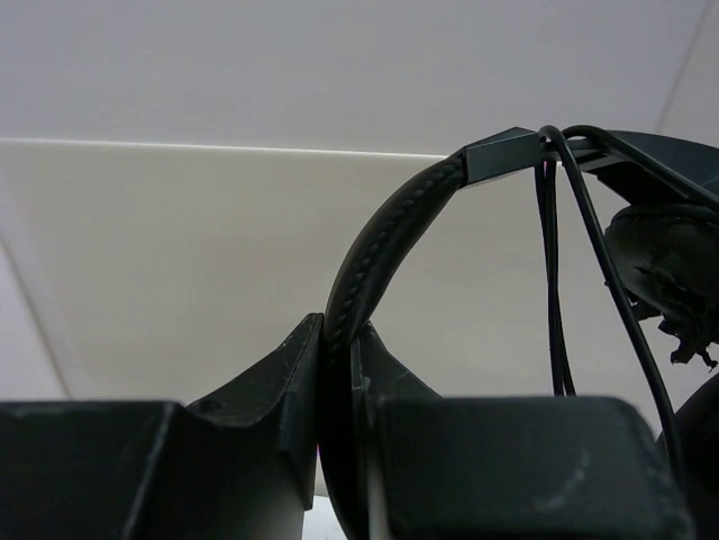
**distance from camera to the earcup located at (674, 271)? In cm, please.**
Around 14 centimeters.

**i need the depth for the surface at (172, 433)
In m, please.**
Around 0.04 meters.

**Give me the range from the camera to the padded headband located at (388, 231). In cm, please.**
Around 12 centimeters.

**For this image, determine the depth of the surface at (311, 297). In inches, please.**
Around 20 inches.

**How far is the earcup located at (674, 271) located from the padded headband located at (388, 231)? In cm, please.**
Around 10 centimeters.

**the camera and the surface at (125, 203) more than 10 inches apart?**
Yes.

